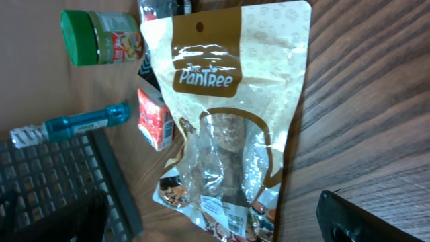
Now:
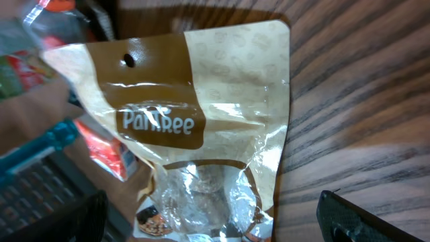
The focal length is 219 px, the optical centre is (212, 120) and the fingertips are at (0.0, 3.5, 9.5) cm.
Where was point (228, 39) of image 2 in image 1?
[269, 12]
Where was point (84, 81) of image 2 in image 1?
[161, 46]
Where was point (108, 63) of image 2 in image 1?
[184, 29]
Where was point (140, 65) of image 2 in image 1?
[205, 30]
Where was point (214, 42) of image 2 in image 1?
[260, 14]
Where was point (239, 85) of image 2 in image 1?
[271, 46]
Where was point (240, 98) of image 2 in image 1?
[271, 56]
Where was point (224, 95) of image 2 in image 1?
[259, 54]
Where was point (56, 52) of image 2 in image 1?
[150, 23]
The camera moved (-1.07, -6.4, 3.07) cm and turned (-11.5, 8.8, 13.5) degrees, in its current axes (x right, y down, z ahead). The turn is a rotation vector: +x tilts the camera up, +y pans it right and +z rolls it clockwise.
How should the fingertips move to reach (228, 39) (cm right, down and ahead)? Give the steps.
Match in image 1: (269, 12)
Lens distortion: small
With the camera's turn undone = (269, 12) rotated by (11.5, -8.8, -13.5) degrees = (205, -54)
Disparity in y = -54 − 39 = -93 px
Pixels from centre = -54 − 120 = -174 px
Depth = (focal length × move down − pixels from centre × move ahead) / disparity = (219 × (-6.4) − (-174) × 3.07) / (-93) = (-1401.6 − (-534.18)) / (-93) = -867.42 / (-93) = 9.3 cm
Right of the camera = (x − centre x) × depth / focal length = (228 − 212) × 9.3 / 219 = 0.7 cm
Down from the camera = (y − centre y) × depth / focal length = (39 − 120) × 9.3 / 219 = -3.4 cm
From the fingertips = (right, down, depth) − fingertips = (0.7, -3.4, 9.3) − (0.0, 3.5, 9.5) = (0.7, -6.9, -0.2) cm
Would closing now pinch that exact spot? no
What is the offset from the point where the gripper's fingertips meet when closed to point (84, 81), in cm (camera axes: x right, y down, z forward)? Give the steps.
Match in image 1: (161, 46)
Lens distortion: small
With the camera's turn undone = (161, 46) rotated by (11.5, -8.8, -13.5) degrees = (93, 8)
Disparity in y = 8 − 81 = -73 px
Pixels from centre = 8 − 120 = -112 px
Depth = (focal length × move down − pixels from centre × move ahead) / disparity = (219 × (-6.4) − (-112) × 3.07) / (-73) = (-1401.6 − (-343.84)) / (-73) = -1057.76 / (-73) = 14.5 cm
Right of the camera = (x − centre x) × depth / focal length = (84 − 212) × 14.5 / 219 = -8.5 cm
Down from the camera = (y − centre y) × depth / focal length = (81 − 120) × 14.5 / 219 = -2.6 cm
From the fingertips = (right, down, depth) − fingertips = (-8.5, -2.6, 14.5) − (0.0, 3.5, 9.5) = (-8.5, -6.1, 5.0) cm
Would closing now pinch that exact spot? no
